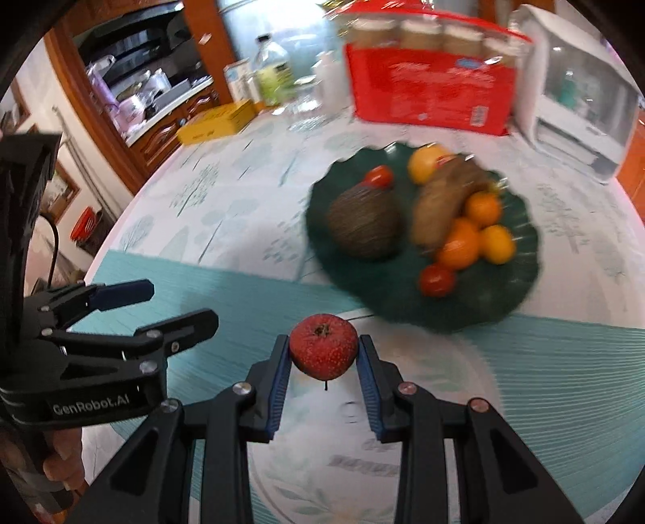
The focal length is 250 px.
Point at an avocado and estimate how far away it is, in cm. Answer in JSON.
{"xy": [363, 224], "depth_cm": 17.5}
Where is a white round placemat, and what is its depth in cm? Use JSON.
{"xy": [453, 369], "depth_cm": 16.1}
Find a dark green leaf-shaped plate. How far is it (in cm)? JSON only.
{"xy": [520, 282], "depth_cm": 16.1}
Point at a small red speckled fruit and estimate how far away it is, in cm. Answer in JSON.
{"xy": [323, 347], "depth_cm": 10.3}
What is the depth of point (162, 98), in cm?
96.5
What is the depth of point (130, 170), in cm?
85.8
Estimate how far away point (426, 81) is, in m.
0.26
